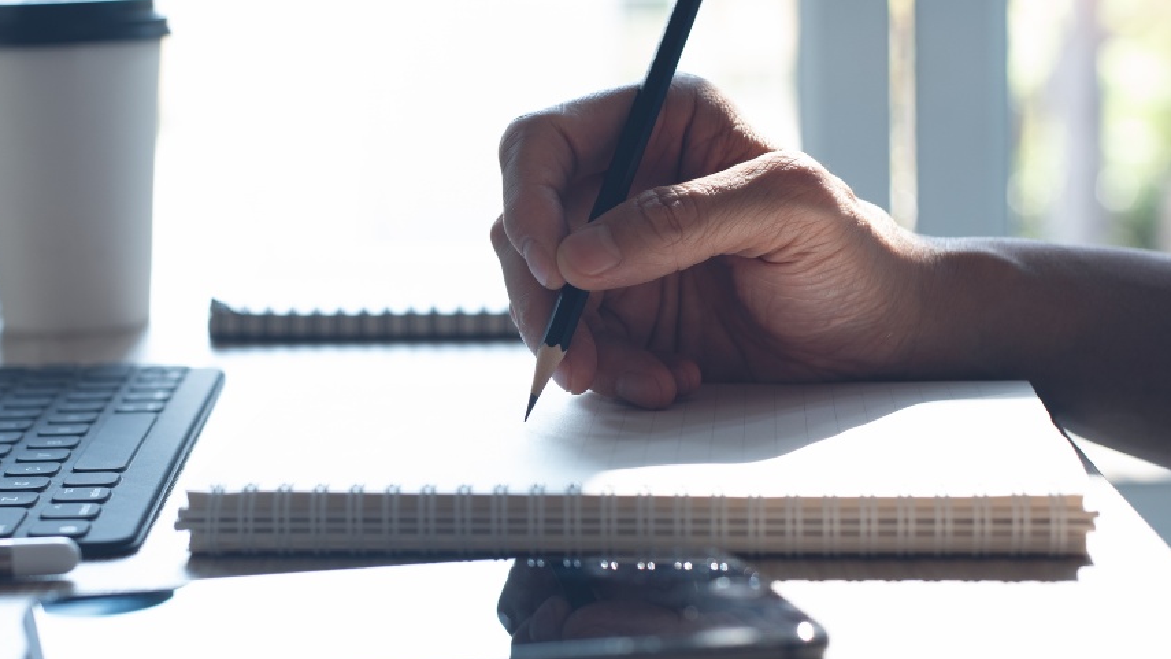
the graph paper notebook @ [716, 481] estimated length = 8.0 inches
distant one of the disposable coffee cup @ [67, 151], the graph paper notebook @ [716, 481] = The disposable coffee cup
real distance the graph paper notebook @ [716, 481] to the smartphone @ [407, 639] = 3.9 inches
